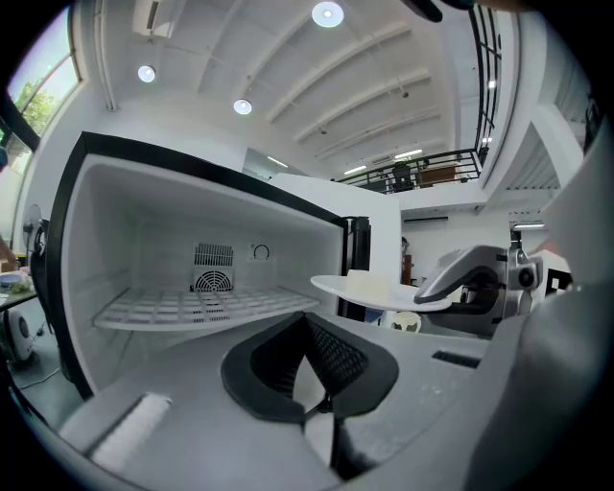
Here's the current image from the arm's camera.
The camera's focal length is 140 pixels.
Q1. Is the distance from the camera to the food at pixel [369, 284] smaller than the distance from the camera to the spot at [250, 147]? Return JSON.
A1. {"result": true}

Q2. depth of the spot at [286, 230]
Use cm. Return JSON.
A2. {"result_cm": 31.2}

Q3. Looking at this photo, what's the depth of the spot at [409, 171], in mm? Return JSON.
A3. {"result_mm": 2992}

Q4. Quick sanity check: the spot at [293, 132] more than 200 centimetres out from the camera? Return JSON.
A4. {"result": true}

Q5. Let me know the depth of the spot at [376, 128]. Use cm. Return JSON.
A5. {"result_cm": 388.3}

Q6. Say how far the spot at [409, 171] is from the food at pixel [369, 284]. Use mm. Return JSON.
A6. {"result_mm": 4264}

